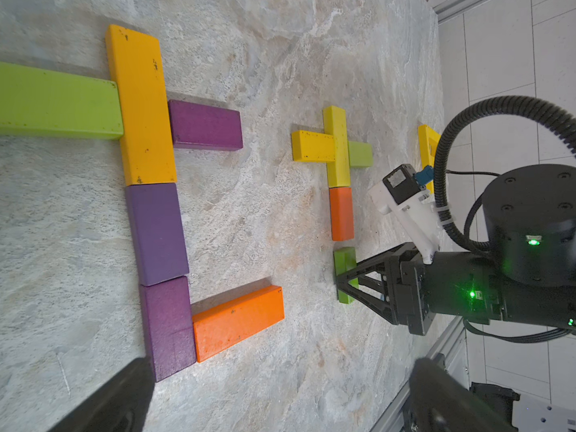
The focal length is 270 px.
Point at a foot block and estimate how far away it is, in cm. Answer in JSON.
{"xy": [236, 319], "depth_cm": 21.4}
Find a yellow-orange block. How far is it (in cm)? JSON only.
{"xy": [133, 47], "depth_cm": 16.7}
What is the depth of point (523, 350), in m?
0.673
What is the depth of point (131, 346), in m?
0.174
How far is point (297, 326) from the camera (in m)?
0.280
